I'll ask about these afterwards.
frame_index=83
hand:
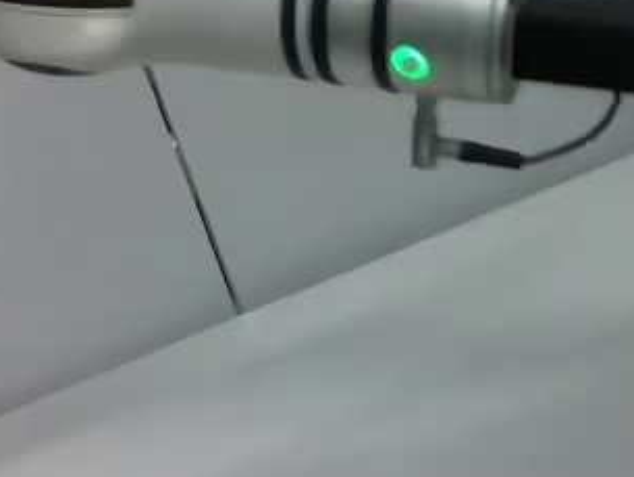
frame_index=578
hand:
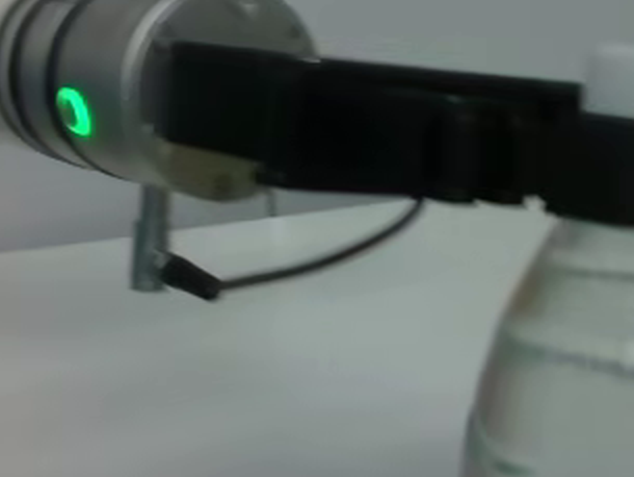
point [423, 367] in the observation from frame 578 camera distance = 57.9 centimetres.
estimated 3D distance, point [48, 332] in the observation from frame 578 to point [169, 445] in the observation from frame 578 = 13.4 centimetres.
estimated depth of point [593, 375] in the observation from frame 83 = 59.7 centimetres.
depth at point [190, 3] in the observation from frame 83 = 46.3 centimetres.
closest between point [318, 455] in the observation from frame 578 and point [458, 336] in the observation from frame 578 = Point [318, 455] in the observation from frame 578.
